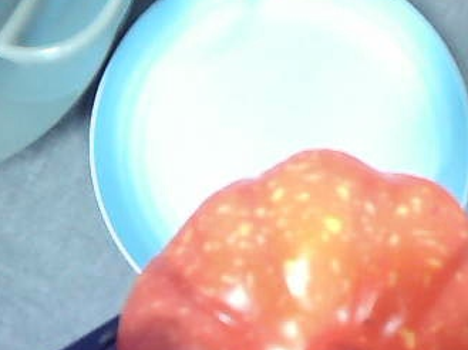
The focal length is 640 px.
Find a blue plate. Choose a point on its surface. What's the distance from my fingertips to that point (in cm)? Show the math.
Where the fingertips would meet: pixel (321, 329), depth ~ 13.4 cm
Blue plate: pixel (268, 59), depth ~ 35.9 cm
Ahead = object depth - fingertip depth = 35.9 - 13.4 = 22.5 cm
Right of the fingertips ~ -3.0 cm
Down from the fingertips ~ -10.8 cm
Total distance = sqrt(ahead**2 + right**2 + down**2) = sqrt(22.5**2 + (-3.0)**2 + (-10.8)**2) = 25.1 cm
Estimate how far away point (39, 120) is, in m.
0.311
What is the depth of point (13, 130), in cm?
30.0
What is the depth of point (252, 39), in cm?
35.7
